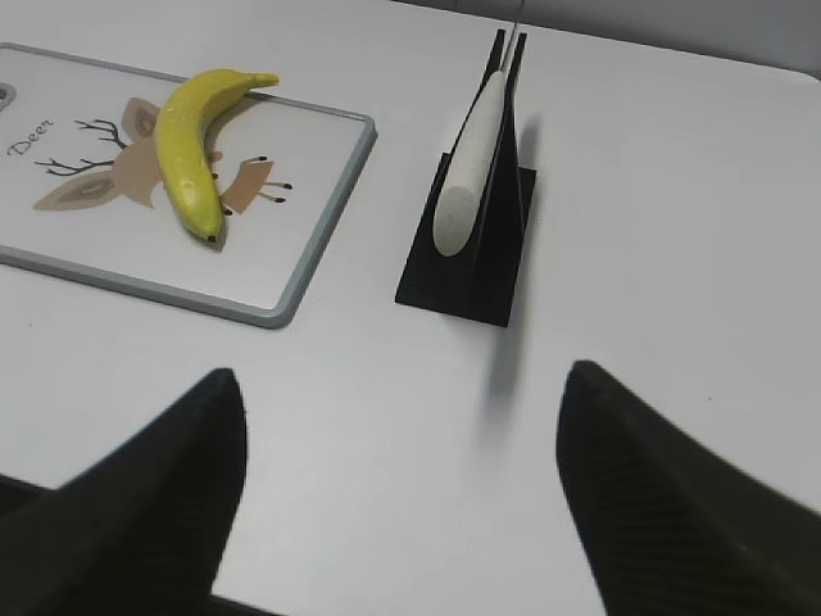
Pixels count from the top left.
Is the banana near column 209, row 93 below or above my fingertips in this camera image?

above

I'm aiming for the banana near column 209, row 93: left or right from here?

left

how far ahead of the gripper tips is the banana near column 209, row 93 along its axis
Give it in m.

0.42 m

